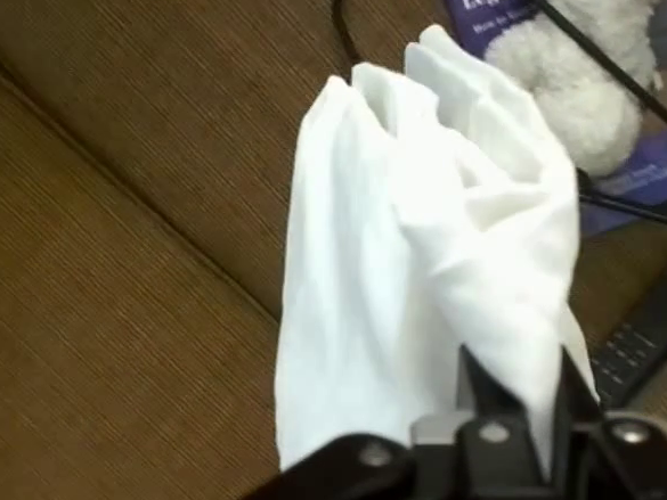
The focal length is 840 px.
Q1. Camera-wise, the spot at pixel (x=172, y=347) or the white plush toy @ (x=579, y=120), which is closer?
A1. the white plush toy @ (x=579, y=120)

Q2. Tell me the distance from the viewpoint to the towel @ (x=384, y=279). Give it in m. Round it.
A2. 0.18 m

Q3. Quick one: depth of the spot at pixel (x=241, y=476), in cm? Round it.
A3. 64 cm

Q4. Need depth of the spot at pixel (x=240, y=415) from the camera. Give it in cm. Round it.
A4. 64 cm

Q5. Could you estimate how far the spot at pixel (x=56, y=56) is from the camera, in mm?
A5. 635 mm

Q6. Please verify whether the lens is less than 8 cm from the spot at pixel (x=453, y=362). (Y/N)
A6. N

